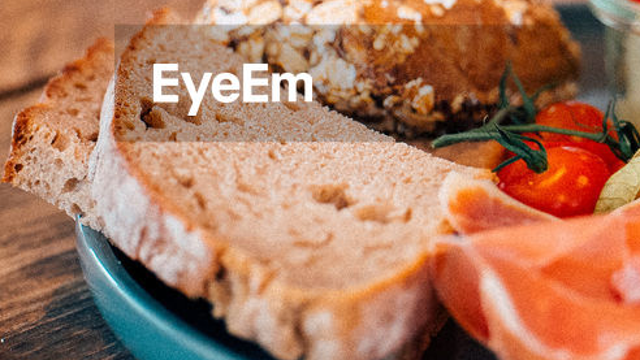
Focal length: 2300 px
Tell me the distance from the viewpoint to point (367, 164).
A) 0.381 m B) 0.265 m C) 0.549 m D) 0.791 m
C
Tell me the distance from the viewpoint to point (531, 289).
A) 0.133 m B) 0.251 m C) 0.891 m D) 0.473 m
D
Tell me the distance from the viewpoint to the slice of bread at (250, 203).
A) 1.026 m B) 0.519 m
B
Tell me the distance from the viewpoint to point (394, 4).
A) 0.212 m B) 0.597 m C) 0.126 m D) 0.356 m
B
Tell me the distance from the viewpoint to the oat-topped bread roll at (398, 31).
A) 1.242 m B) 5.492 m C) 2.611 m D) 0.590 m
D
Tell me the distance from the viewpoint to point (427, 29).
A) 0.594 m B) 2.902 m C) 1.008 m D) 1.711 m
A
